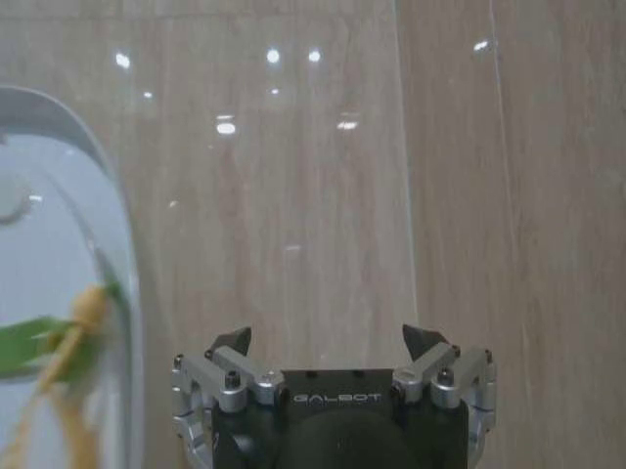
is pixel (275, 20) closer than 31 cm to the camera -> no
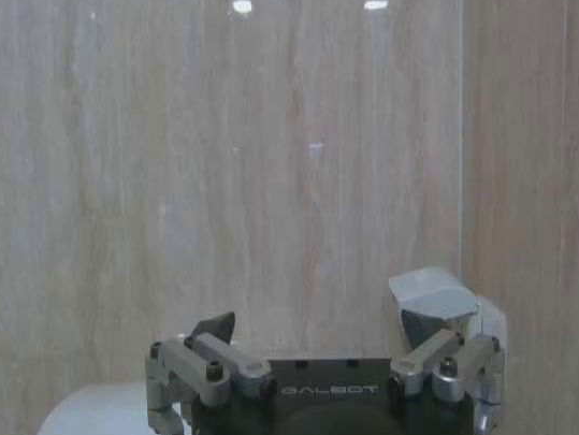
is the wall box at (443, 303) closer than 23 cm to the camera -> no
